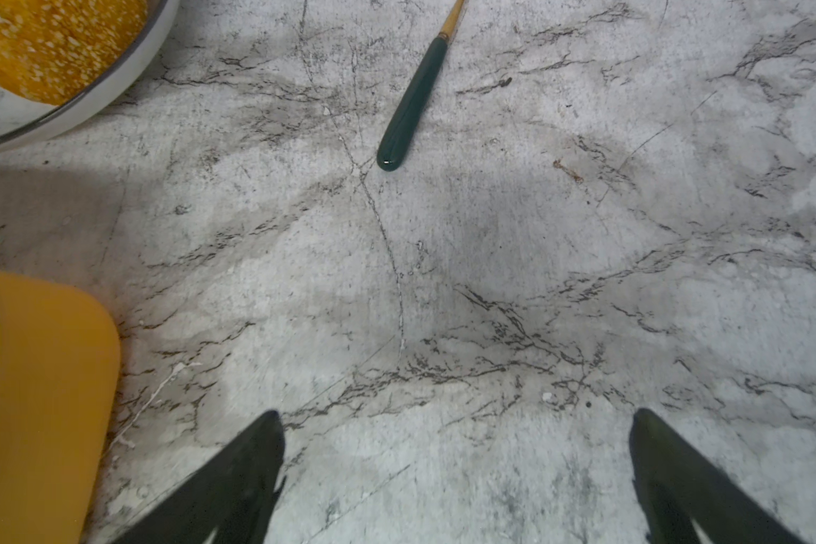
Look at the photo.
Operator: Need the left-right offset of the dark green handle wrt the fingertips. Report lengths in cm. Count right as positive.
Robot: -3.4
